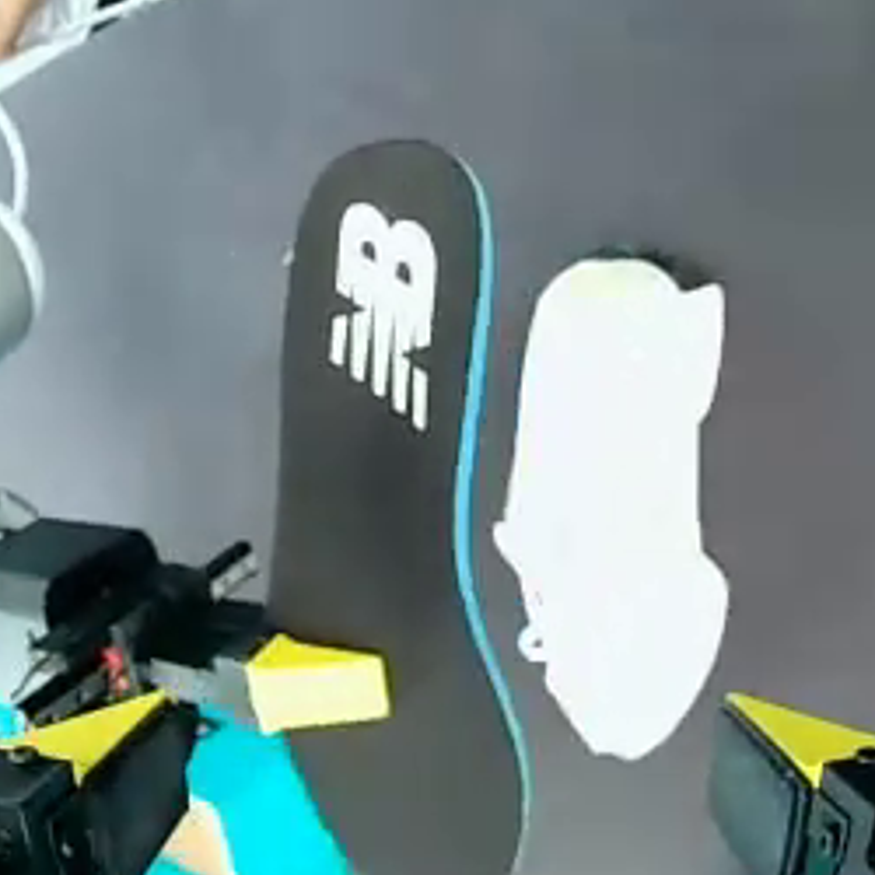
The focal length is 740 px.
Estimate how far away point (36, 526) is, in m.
0.28
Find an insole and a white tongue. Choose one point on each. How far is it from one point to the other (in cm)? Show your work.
Insole: at (425, 792), depth ≈ 21.9 cm
White tongue: at (624, 593), depth ≈ 35.2 cm
Difference in the image plane ≈ 10.0 cm
Depth difference = 35.2 − 21.9 = 13.3 cm
Distance = √(difference in the image plane² + depth difference²) = √(10.0² + 13.3²) = 16.6 cm
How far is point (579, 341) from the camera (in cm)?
34.7
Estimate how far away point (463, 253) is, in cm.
18.8
